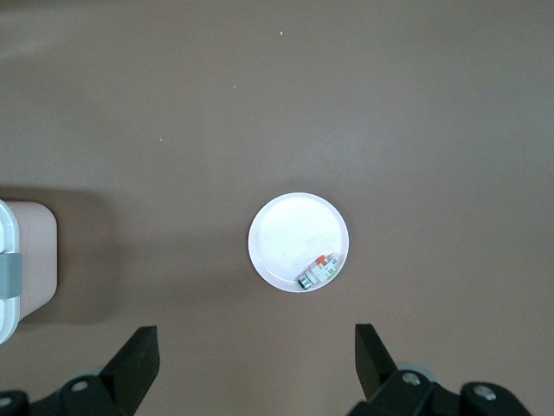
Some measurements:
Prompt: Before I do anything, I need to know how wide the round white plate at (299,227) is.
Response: 0.183 meters.

